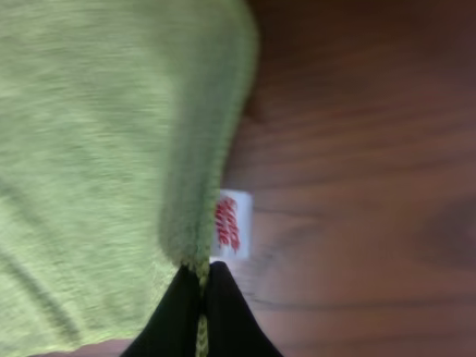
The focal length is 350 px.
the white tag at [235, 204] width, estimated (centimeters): 1.7
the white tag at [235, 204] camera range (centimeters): 15.8
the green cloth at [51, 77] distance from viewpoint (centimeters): 14.5
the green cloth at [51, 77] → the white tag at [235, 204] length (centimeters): 9.5
